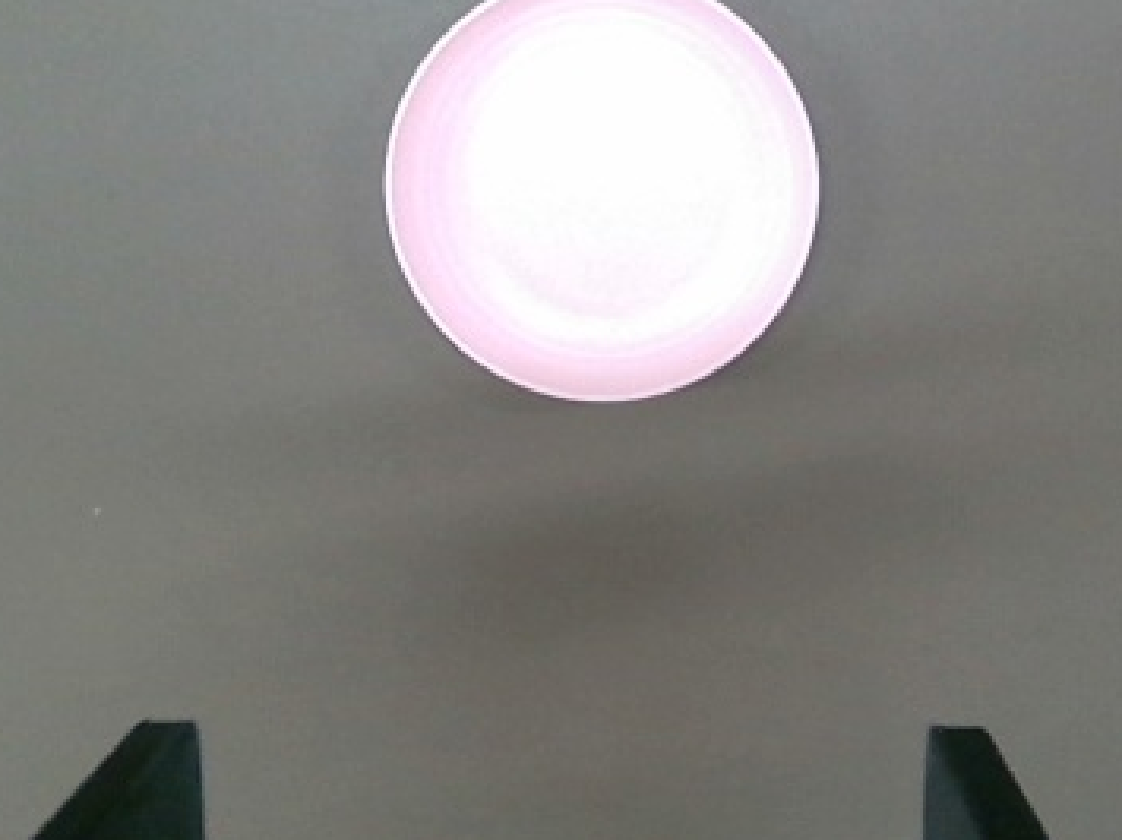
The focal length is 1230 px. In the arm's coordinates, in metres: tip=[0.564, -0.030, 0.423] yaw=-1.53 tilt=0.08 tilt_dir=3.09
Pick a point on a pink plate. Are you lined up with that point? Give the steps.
Pink plate: at (605, 159)
Where the gripper would land: (630, 270)
Offset right in the picture: about -0.011 m
Offset up in the picture: about 0.053 m
Picture right, in the arm's axes = (cos(yaw), sin(yaw)) = (cos(-1.53), sin(-1.53)) = (0.041, -0.999)
Picture up, in the arm's axes = (-sin(yaw), cos(yaw)) = (0.999, 0.041)
Move = offset right * picture right + offset up * picture up = -0.011 * (0.041, -0.999) + 0.053 * (0.999, 0.041) = (0.052, 0.013) m
New position = tip + move = (0.564, -0.030) + (0.052, 0.013) = (0.616, -0.017) m
Length of the move = sqrt(0.052^2 + 0.013^2) = 0.054 m
Lined up (within 0.02 m)? 0.054 >= 0.02, so no
